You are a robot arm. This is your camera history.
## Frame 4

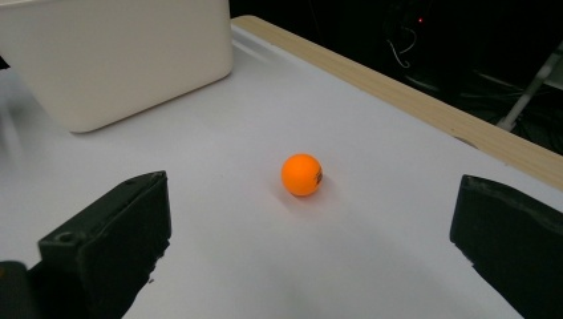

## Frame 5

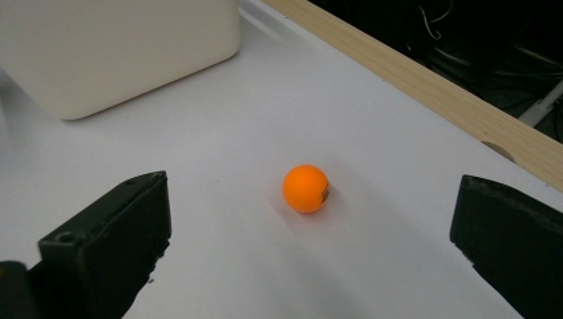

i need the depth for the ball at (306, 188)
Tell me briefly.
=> Roughly 22.8 cm.
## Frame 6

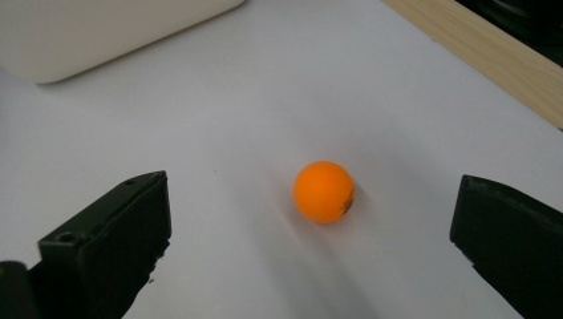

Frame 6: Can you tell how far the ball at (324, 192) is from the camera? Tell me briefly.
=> The camera is 17.4 cm from the ball at (324, 192).
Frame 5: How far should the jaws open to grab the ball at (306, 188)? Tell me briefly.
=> That'd be about 3.8 cm.
